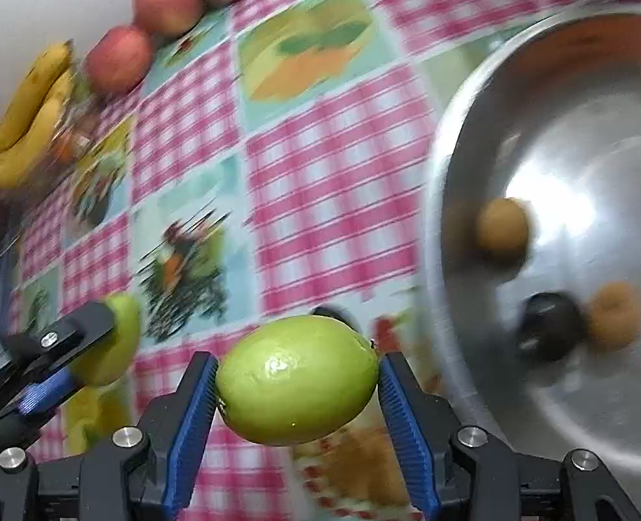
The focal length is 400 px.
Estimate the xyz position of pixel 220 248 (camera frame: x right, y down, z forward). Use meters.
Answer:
(-0.062, -0.008, 0.243)

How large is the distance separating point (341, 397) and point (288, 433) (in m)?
0.018

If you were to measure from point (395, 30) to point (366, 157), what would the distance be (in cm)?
9.3

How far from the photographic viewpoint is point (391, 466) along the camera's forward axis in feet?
0.533

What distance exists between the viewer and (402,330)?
0.178 m

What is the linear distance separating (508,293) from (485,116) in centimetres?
7.7

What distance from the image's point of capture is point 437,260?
0.147m

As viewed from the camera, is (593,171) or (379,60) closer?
(593,171)

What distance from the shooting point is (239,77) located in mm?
276

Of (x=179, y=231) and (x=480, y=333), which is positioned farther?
(x=179, y=231)

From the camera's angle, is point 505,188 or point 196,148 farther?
point 196,148

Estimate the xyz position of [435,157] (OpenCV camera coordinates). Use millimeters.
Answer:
(48, -42, 156)

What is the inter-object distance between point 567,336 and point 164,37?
0.434 metres

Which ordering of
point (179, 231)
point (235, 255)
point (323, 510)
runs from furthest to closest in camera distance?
point (179, 231), point (235, 255), point (323, 510)

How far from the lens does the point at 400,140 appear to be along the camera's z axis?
202mm

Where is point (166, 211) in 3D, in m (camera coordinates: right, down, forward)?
(-0.113, -0.036, 0.279)

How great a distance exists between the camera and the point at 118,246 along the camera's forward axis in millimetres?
300

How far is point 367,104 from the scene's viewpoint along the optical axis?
0.711 feet

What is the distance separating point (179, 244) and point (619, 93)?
0.285 meters

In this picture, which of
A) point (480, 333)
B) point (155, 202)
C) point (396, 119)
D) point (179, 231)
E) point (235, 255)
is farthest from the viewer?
point (155, 202)

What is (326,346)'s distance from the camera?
109 mm

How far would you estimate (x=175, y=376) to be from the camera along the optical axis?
0.236m

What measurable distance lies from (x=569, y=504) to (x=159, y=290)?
26.4 centimetres
